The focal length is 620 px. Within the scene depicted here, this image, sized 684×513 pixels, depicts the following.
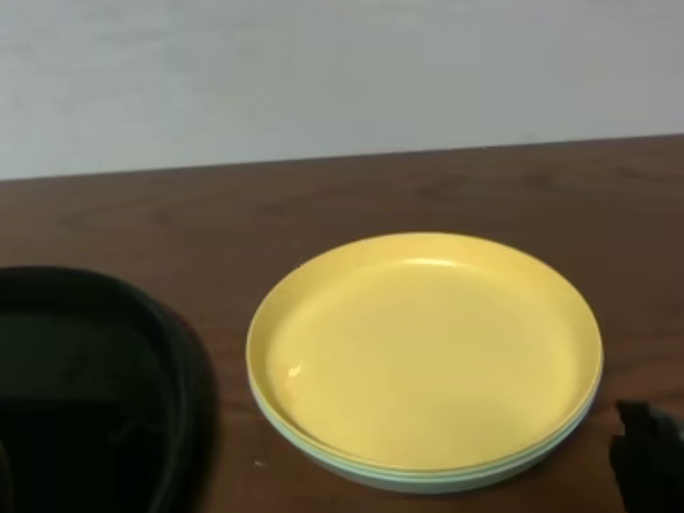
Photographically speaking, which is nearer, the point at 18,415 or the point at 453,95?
the point at 18,415

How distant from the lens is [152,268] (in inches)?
18.62

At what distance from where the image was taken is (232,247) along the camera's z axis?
19.20 inches

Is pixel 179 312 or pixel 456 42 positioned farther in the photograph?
pixel 456 42

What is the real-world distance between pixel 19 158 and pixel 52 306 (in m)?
0.290

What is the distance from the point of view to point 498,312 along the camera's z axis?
380 mm

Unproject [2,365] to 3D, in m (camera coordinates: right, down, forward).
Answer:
(-0.220, 0.071, 0.383)

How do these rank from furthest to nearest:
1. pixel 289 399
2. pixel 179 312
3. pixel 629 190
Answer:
pixel 629 190, pixel 179 312, pixel 289 399

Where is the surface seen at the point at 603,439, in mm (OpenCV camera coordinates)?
(124, 87, 304)

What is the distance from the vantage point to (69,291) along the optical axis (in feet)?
1.403

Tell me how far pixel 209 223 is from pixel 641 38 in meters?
0.413

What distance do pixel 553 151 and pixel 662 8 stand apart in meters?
0.146

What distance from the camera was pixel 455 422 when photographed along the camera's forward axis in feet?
1.038

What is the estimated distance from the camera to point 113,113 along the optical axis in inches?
23.86

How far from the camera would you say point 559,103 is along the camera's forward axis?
1.947ft

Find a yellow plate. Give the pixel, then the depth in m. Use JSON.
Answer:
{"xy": [424, 348], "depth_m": 0.361}

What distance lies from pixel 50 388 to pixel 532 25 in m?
0.489

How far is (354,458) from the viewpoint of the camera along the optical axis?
11.13 inches
